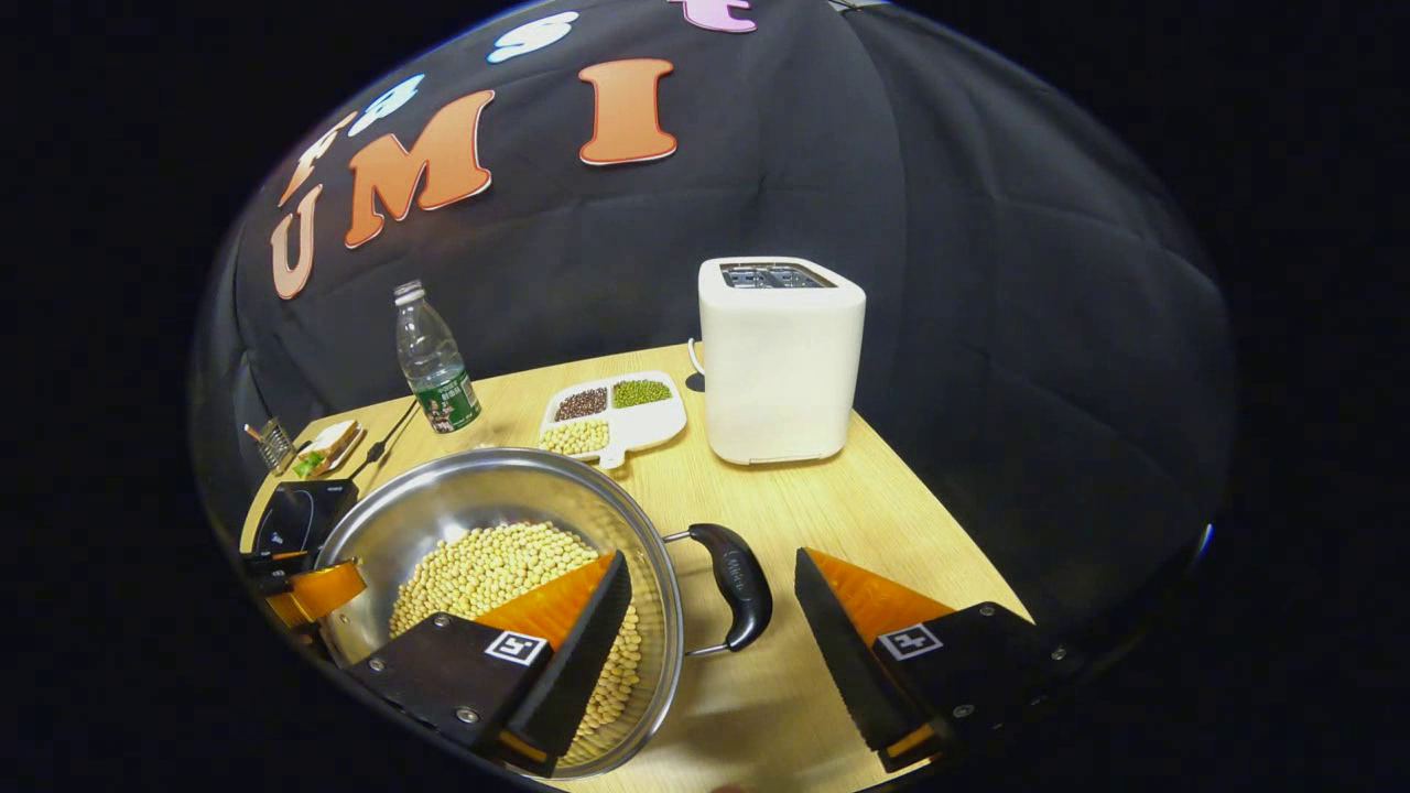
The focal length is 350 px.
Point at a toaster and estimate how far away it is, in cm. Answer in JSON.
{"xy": [783, 358], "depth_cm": 23.1}
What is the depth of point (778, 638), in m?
0.157
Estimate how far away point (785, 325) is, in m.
0.219
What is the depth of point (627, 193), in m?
0.472
